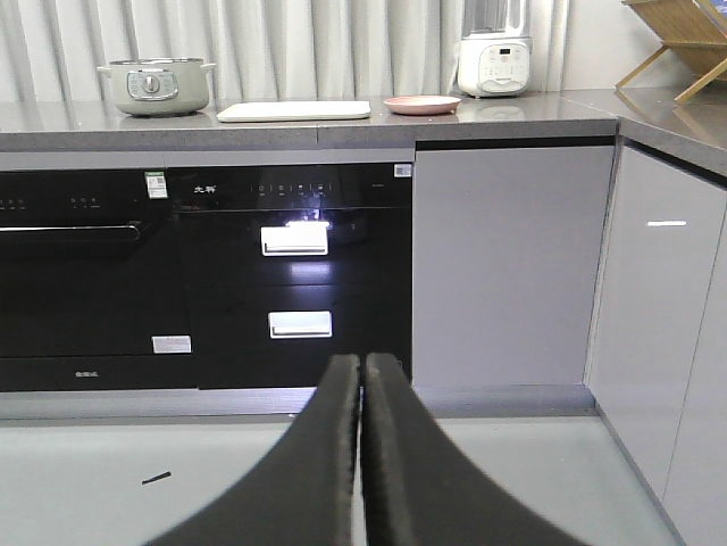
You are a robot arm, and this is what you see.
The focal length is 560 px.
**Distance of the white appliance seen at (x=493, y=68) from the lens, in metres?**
Approx. 1.633 m

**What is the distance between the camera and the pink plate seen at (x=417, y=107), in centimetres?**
Approx. 136.2 cm

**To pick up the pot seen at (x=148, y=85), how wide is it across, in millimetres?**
Approx. 135 mm

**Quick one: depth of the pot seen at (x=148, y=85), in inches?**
Approx. 55.2 in

